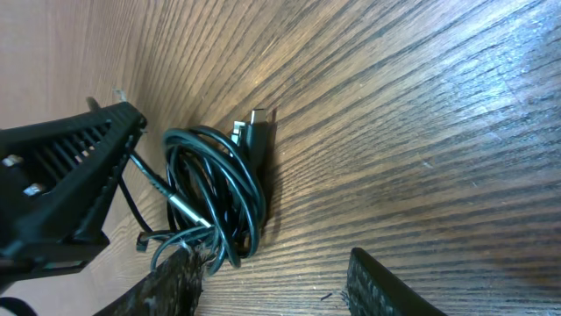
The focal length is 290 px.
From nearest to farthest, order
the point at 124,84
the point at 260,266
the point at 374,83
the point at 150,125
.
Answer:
the point at 374,83 → the point at 260,266 → the point at 150,125 → the point at 124,84

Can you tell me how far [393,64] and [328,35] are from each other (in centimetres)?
3.0

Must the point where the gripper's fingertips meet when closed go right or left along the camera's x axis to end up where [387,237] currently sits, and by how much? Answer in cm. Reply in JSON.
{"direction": "right", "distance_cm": 4.4}

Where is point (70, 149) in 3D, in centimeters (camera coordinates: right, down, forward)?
(-11.9, -0.4, 16.2)

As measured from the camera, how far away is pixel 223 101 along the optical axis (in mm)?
171

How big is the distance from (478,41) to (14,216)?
19.4cm

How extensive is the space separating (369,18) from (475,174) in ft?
0.205

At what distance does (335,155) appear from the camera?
122 mm

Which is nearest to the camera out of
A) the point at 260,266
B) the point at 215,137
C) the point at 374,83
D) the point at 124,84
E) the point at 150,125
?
the point at 374,83

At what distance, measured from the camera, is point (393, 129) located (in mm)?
102

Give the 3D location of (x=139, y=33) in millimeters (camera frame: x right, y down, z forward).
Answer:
(-115, -102, 234)

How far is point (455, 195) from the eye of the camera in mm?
92

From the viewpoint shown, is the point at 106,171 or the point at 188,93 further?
the point at 188,93

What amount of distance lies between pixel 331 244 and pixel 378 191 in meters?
0.038

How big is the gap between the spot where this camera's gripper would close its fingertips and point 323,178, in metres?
0.048

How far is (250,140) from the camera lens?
144mm

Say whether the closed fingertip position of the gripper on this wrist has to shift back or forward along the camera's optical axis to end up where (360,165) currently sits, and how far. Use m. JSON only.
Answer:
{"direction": "forward", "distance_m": 0.020}

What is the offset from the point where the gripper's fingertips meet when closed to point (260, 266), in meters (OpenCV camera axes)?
(-0.011, 0.035, 0.085)

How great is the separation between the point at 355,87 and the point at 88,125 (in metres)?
0.147

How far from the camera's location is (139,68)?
249 millimetres

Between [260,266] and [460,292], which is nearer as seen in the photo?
[460,292]

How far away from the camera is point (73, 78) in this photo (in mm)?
442

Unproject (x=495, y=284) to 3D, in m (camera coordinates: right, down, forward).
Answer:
(0.069, 0.041, 0.089)

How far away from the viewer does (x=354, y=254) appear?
8.8 centimetres

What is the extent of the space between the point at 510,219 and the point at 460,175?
0.70 inches

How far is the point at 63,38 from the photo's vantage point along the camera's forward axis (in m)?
0.432

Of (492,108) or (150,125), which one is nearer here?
(492,108)
